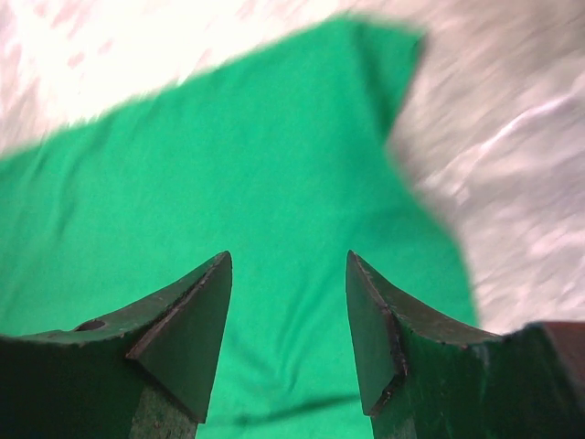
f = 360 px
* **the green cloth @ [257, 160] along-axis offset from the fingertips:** 0.09 m
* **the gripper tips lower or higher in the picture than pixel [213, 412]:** higher
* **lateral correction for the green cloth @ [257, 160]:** left
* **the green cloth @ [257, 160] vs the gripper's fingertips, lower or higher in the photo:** higher
